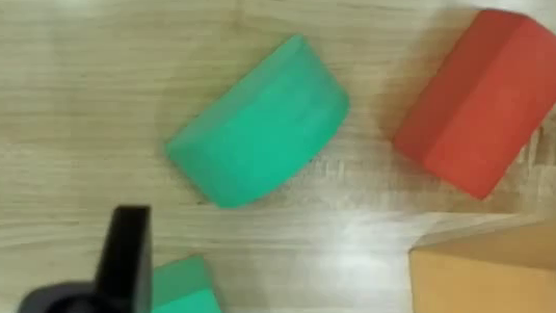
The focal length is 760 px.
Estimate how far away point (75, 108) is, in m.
0.34
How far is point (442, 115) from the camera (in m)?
0.33
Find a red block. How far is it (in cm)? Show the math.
Location: (490, 106)
Opposite edges: (431, 174), (541, 24)
Span in pixels = sqrt((541 - 431)**2 + (174 - 24)**2) = 186 px
Actual span ~ 7.7 cm
Depth = focal length * actual span / span in pixels = 760 * 7.7 / 186 = 31.5 cm
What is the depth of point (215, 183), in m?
0.33
